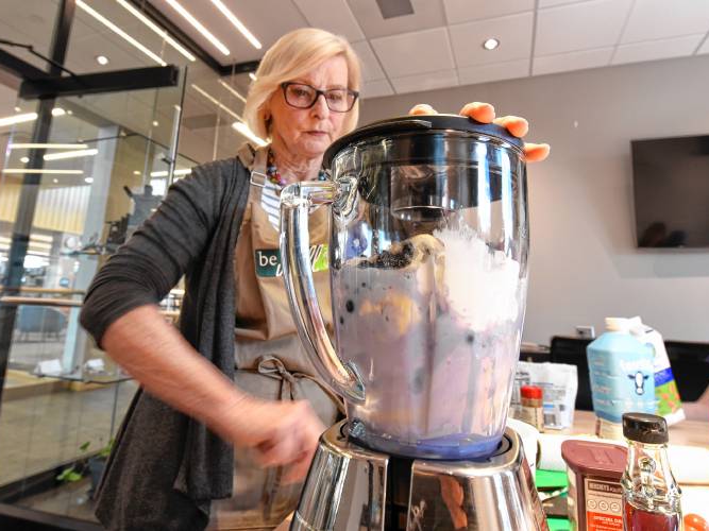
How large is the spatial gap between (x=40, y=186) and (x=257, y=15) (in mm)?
1504

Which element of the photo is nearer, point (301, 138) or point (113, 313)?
point (113, 313)

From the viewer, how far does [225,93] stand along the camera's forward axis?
9.59ft

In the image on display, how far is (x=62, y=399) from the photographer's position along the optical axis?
2.04 m

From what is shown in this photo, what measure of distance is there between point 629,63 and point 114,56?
317 cm

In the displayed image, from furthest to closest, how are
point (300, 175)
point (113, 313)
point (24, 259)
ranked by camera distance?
point (24, 259)
point (300, 175)
point (113, 313)

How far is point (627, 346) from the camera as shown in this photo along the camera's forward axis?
28.0 inches

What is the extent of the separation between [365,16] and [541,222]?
174 cm

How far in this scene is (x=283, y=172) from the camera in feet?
2.43

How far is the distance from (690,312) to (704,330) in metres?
0.12

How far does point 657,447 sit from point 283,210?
0.36m

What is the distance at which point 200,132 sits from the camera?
2.75 metres

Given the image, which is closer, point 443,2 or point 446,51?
point 443,2

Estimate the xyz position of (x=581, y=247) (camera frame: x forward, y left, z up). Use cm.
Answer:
(266, -152, 12)

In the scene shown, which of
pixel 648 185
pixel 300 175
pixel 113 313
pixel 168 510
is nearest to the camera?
pixel 113 313

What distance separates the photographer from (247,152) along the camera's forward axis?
733mm

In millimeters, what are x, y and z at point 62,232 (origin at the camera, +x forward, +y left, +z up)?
(2003, 1463, 168)

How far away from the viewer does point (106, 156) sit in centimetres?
203

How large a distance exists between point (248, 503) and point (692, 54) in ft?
11.4

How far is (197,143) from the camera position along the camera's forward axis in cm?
268

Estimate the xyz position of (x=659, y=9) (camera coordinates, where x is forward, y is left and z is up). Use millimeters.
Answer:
(2175, -1665, 1401)

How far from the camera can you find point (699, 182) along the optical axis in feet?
8.00

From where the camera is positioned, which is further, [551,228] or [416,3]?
[551,228]
